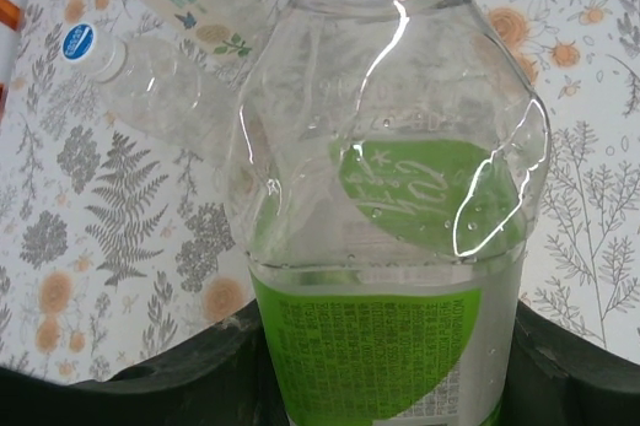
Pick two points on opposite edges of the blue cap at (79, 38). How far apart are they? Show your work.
Physical size ≈ 2.4 cm
Edge pixels: (67, 58), (89, 25)
Apparent size = √((89 − 67)² + (58 − 25)²) = 40 px
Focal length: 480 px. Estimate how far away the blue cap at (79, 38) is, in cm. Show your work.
Depth = focal length × physical size / apparent size = 480 × 2.4 / 40 = 28.8 cm
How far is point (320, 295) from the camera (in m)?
0.08
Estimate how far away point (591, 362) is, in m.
0.08
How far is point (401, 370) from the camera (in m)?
0.08
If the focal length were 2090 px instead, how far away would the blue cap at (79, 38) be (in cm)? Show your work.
Depth = focal length × physical size / apparent size = 2090 × 2.4 / 40 = 125.4 cm
